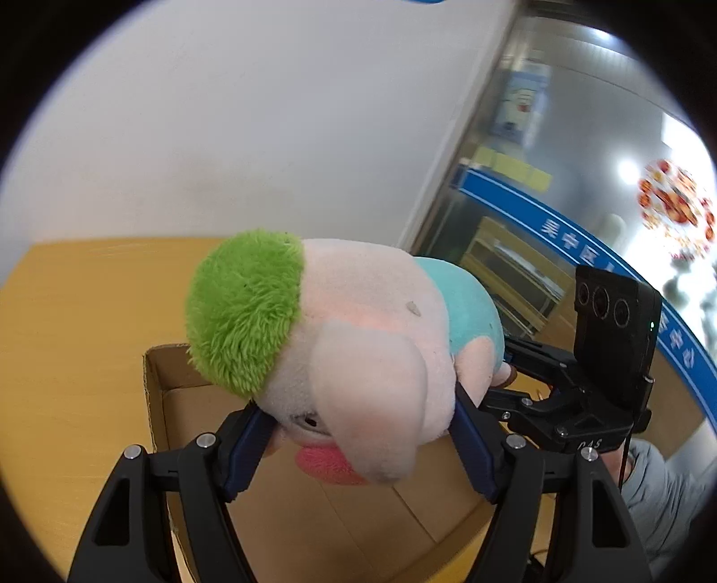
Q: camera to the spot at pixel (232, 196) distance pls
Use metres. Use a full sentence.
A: The distance between the lens and the spot at pixel (232, 196) is 0.611 m.
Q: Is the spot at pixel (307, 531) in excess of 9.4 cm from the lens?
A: yes
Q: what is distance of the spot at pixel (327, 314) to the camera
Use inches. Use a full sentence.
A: Looking through the camera, the spot at pixel (327, 314) is about 3.3 in away.
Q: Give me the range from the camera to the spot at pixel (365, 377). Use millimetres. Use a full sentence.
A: The z-distance from the camera to the spot at pixel (365, 377) is 76 mm.
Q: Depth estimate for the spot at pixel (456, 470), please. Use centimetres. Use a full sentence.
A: From the viewpoint of this photo, the spot at pixel (456, 470) is 34.9 cm away.
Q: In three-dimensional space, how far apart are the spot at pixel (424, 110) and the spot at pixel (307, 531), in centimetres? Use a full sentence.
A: The spot at pixel (307, 531) lies at a distance from the spot at pixel (424, 110) of about 103.0 cm.
